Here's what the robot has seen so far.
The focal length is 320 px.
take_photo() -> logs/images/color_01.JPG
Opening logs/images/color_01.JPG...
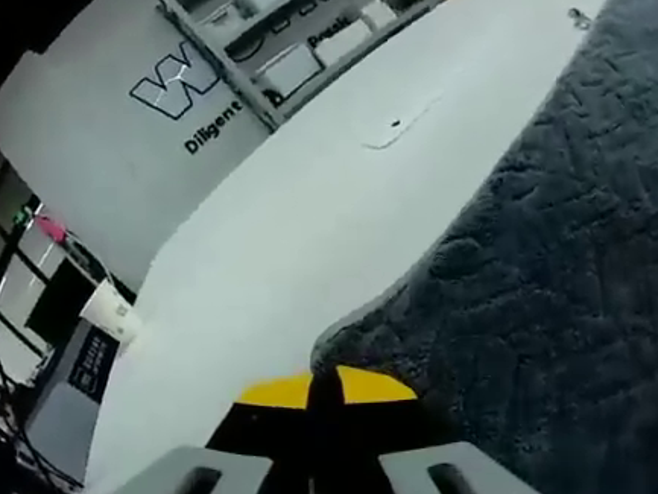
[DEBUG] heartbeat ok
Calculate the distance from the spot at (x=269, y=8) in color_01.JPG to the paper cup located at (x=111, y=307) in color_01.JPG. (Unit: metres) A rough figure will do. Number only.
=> 1.91
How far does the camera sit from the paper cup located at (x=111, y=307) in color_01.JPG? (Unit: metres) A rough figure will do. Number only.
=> 0.37
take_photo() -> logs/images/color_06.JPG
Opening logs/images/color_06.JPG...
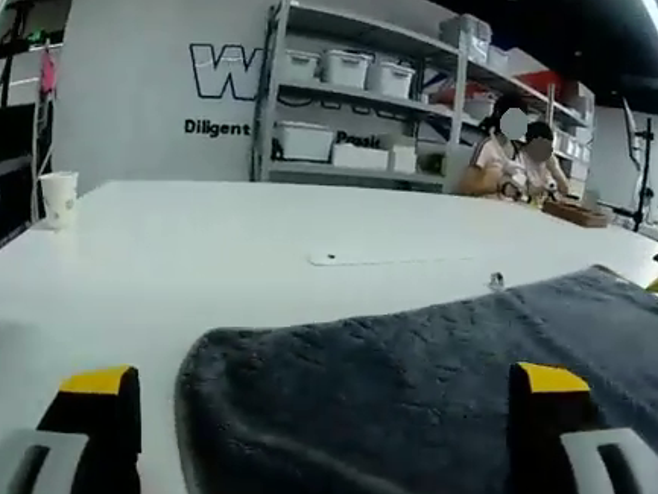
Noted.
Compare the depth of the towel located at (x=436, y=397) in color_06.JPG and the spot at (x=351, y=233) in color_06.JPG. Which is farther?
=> spot at (x=351, y=233) in color_06.JPG
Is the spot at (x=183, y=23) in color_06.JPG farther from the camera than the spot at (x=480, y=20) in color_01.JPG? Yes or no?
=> Yes.
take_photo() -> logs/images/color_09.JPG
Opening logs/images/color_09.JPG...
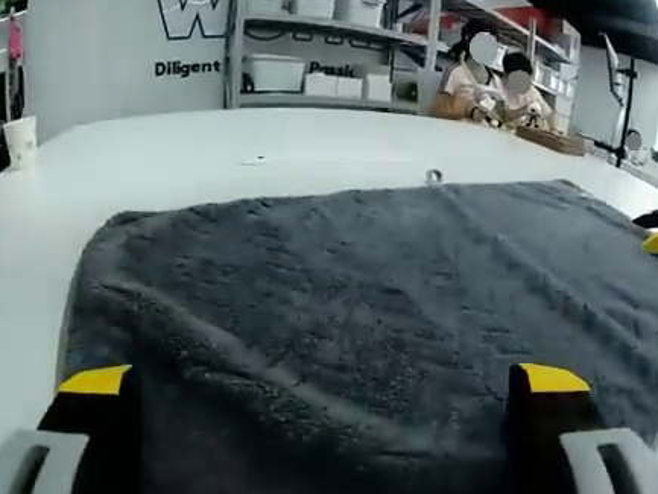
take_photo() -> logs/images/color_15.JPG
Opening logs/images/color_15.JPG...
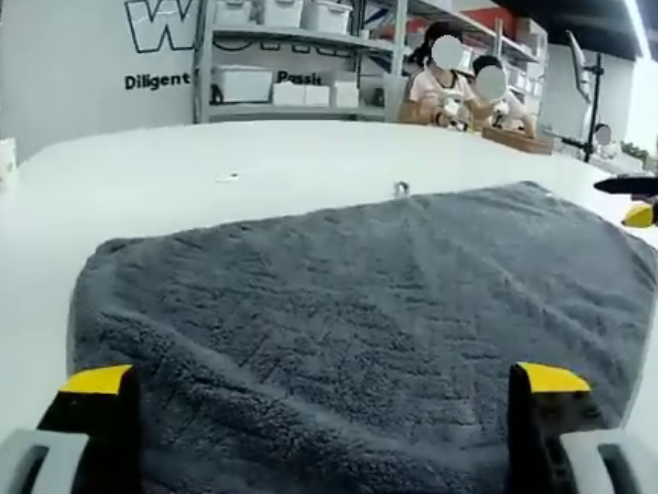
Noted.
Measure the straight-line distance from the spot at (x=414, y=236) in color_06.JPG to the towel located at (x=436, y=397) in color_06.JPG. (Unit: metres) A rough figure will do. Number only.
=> 0.40
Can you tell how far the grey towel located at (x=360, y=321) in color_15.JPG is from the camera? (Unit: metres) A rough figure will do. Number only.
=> 0.19
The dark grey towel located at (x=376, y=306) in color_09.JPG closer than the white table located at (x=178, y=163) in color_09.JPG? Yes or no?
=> Yes.
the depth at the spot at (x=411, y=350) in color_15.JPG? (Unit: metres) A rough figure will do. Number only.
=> 0.17
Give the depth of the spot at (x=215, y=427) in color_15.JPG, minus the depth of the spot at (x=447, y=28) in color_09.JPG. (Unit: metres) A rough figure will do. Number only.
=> -2.48
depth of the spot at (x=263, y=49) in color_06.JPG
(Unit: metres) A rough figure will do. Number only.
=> 2.22
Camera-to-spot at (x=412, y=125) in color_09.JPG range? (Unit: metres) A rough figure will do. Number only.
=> 0.84
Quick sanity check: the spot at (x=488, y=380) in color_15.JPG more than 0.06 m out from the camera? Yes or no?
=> Yes.
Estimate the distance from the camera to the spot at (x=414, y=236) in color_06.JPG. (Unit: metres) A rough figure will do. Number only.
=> 0.56
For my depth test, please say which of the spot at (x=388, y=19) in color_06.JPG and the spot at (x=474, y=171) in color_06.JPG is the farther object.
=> spot at (x=388, y=19) in color_06.JPG
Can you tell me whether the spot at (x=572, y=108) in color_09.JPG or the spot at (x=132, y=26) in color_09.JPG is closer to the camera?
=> spot at (x=132, y=26) in color_09.JPG
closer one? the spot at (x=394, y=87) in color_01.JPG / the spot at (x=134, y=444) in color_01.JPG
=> spot at (x=134, y=444) in color_01.JPG
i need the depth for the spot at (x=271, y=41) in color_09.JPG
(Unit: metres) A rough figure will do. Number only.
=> 2.21
